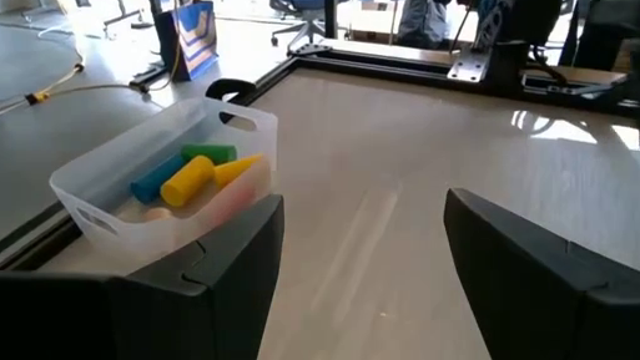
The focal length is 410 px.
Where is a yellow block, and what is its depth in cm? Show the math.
Pixel: (184, 184)
Opposite edges: (165, 201), (211, 161)
Size in pixels = sqrt((211 - 165)^2 + (201 - 161)^2) = 61 px
Physical size ≈ 6.4 cm
Depth = focal length * physical size / size in pixels = 410 * 6.4 / 61 = 43.0 cm
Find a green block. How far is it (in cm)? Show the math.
Pixel: (220, 153)
Opposite edges: (181, 155), (236, 155)
Size in pixels = 236 - 181 = 55 px
Physical size ≈ 6.3 cm
Depth = focal length * physical size / size in pixels = 410 * 6.3 / 55 = 47.0 cm
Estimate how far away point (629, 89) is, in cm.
54.8
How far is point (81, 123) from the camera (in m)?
2.404
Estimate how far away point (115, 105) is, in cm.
260.2
